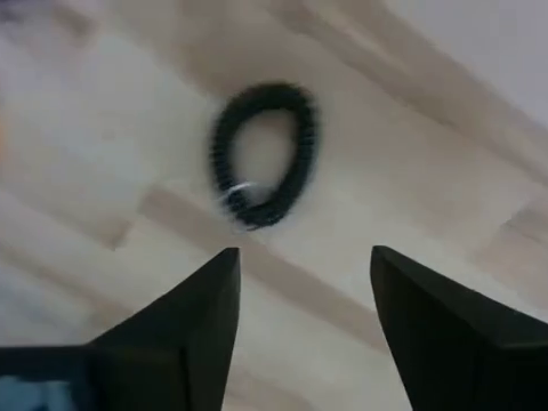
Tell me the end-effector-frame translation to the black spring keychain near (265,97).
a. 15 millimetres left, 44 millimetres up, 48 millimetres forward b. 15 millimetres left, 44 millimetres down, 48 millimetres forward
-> a.
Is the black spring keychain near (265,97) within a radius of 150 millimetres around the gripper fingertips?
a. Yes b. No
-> a.
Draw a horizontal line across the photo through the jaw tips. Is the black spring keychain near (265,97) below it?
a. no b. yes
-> a.
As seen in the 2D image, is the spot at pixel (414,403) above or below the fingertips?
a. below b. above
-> a.
